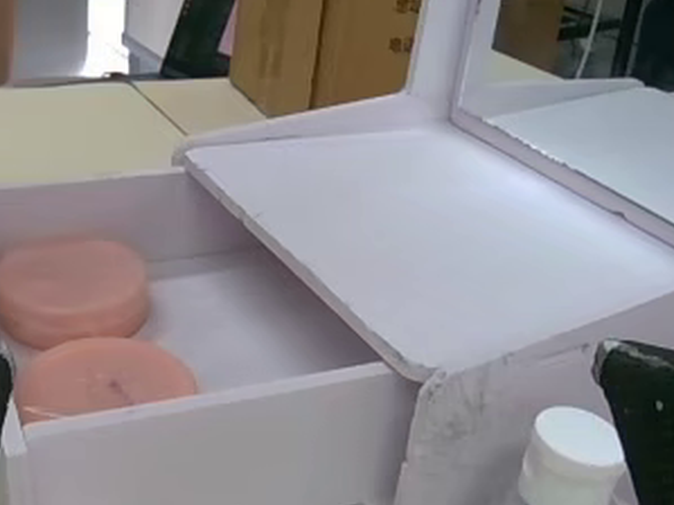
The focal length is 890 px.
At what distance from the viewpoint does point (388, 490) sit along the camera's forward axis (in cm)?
25.8

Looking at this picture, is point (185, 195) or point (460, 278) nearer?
point (460, 278)

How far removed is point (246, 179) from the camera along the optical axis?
12.68 inches

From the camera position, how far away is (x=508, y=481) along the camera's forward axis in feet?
0.840

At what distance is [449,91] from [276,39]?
1.174ft

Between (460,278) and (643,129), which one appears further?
(643,129)

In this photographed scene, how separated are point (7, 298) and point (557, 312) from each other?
0.172 metres

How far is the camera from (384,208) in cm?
31.2

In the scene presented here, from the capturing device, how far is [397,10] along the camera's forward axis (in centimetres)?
68.1

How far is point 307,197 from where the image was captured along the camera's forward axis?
0.315 metres

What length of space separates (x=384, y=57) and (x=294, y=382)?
0.508 meters

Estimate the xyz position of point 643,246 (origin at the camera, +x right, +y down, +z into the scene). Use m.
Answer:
(0.099, -0.002, 0.303)

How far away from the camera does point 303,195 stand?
0.317 metres

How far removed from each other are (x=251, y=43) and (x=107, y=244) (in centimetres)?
47.3

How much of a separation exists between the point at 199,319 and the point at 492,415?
0.119 meters

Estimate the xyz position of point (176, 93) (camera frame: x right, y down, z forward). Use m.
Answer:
(-0.142, -0.140, 0.778)

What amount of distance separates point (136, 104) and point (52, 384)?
0.535 meters

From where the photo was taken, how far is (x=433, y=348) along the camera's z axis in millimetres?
235

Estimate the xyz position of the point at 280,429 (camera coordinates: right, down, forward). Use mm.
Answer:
(-15, 46, 226)

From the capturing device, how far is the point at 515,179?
0.347 m
